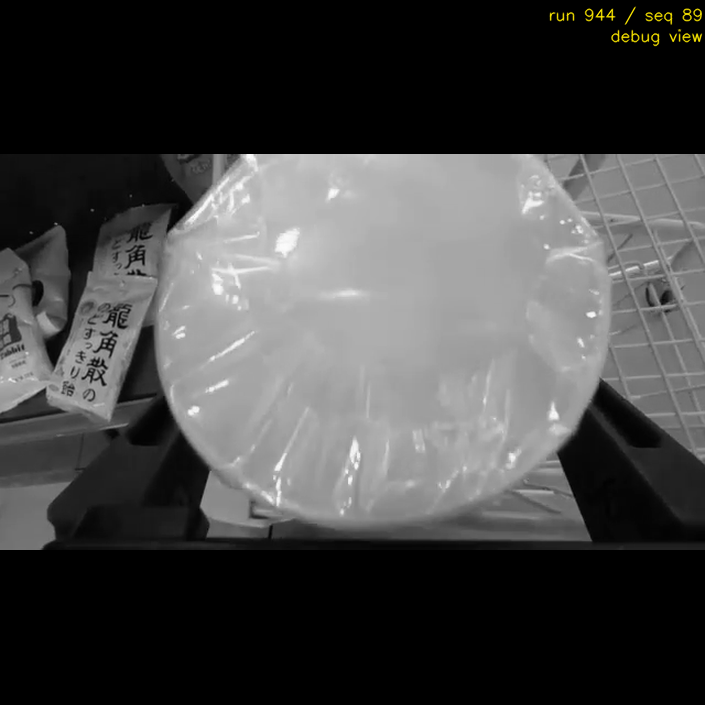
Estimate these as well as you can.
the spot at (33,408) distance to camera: 499 mm
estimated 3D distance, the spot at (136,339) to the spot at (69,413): 143 mm
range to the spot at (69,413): 476 mm
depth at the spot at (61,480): 1018 mm
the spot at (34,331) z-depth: 495 mm
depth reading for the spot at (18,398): 502 mm
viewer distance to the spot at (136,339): 451 mm
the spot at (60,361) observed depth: 473 mm
